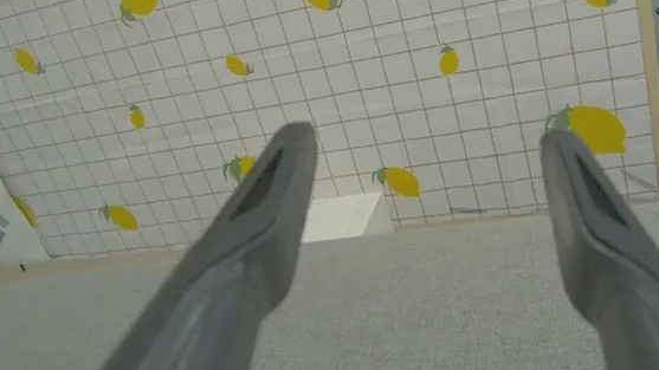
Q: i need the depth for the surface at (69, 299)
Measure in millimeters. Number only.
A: 584
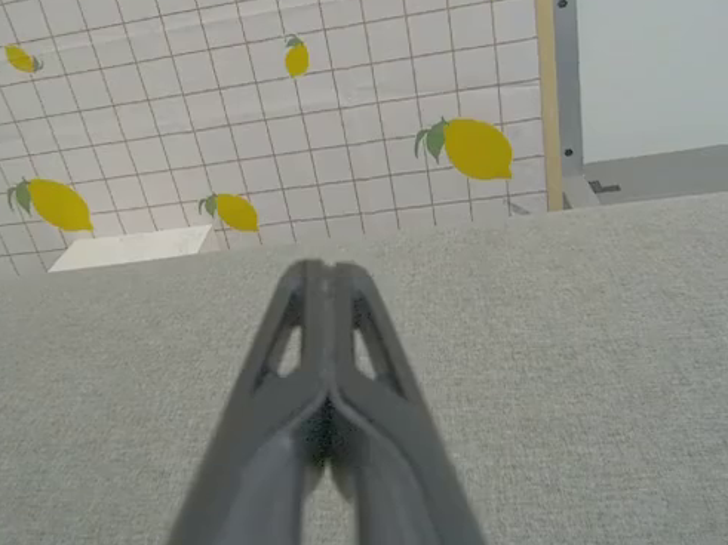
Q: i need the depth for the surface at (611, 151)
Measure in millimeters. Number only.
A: 1108
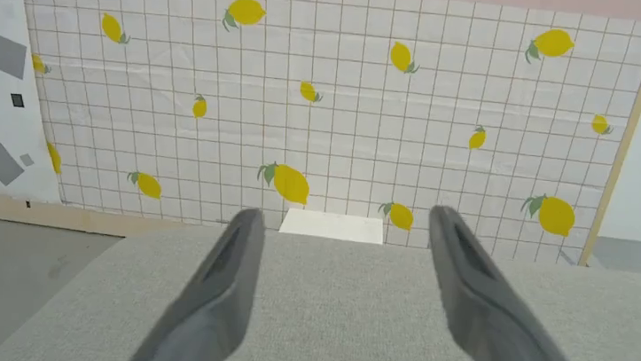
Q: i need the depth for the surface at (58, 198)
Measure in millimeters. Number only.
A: 1107
